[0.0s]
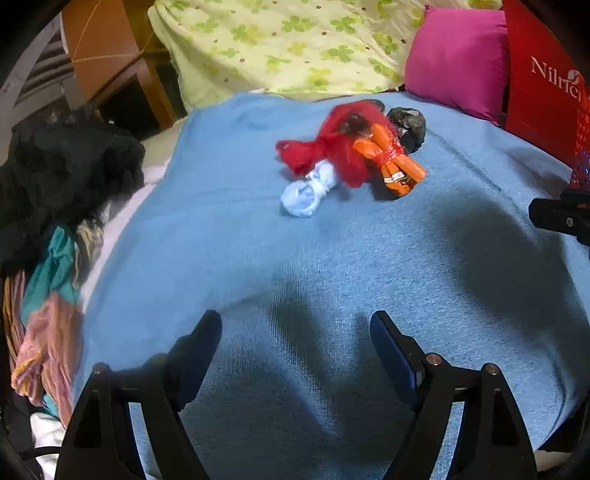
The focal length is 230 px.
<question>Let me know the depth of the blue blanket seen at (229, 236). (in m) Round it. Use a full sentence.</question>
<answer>The blue blanket seen at (229, 236) is at a depth of 0.22 m.</answer>
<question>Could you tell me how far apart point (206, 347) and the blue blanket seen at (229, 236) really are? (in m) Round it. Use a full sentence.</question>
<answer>The real-world distance between point (206, 347) and the blue blanket seen at (229, 236) is approximately 0.14 m.</answer>
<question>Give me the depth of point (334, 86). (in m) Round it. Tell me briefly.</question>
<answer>The z-distance from the camera to point (334, 86) is 0.61 m.</answer>
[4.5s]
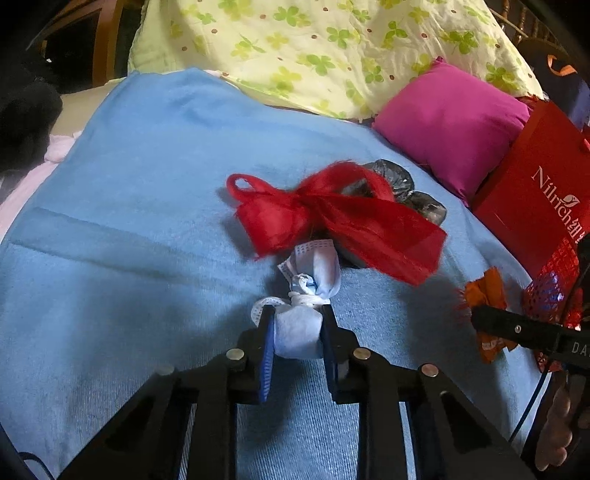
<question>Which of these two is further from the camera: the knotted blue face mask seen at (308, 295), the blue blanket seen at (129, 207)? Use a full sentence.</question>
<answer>Of the knotted blue face mask seen at (308, 295) and the blue blanket seen at (129, 207), the more distant from the viewpoint is the blue blanket.</answer>
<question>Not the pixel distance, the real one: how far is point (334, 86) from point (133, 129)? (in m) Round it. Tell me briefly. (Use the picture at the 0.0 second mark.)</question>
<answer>The 3D distance between point (334, 86) and point (133, 129) comes to 0.82 m.</answer>
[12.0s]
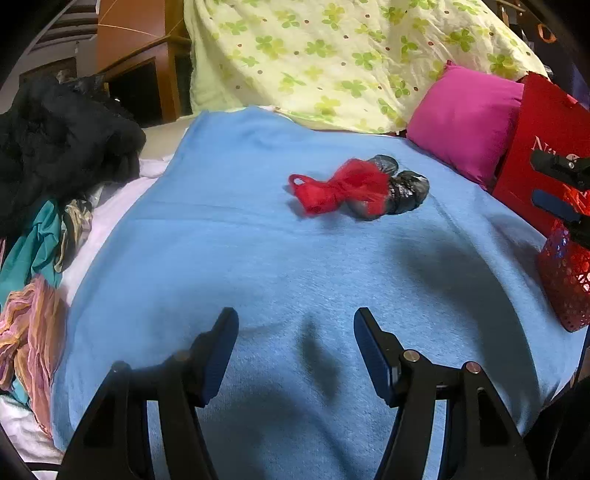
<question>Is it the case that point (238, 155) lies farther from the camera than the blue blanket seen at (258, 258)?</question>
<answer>Yep.</answer>
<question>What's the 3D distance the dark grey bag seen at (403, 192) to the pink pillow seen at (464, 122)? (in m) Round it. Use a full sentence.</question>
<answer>The distance separating the dark grey bag seen at (403, 192) and the pink pillow seen at (464, 122) is roughly 0.38 m.</answer>
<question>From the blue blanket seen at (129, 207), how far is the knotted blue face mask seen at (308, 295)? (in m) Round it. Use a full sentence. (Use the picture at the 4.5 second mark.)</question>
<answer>The segment joining the blue blanket seen at (129, 207) and the knotted blue face mask seen at (308, 295) has a length of 0.17 m.</answer>
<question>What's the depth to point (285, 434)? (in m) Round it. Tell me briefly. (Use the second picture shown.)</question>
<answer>Looking through the camera, point (285, 434) is about 0.09 m away.</answer>
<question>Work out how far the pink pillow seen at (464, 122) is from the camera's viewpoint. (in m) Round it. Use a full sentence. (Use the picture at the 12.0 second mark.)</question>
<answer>Looking through the camera, the pink pillow seen at (464, 122) is about 0.36 m away.</answer>
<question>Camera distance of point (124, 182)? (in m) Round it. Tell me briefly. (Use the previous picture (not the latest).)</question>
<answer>Point (124, 182) lies at roughly 0.18 m from the camera.</answer>
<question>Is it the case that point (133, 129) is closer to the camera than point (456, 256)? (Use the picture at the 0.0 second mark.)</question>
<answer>Nope.</answer>
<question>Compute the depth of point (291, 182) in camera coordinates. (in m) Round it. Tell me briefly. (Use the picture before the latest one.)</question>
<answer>The range from the camera to point (291, 182) is 0.24 m.</answer>
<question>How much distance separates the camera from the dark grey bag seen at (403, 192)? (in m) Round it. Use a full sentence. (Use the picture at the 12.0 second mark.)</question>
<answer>Measured from the camera, the dark grey bag seen at (403, 192) is 0.25 m away.</answer>
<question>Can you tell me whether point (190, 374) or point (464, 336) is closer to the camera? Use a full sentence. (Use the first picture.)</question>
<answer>For point (190, 374) versus point (464, 336), closer to the camera is point (190, 374).</answer>
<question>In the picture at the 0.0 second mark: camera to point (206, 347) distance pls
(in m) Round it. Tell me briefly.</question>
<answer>The distance from the camera to point (206, 347) is 0.09 m.</answer>
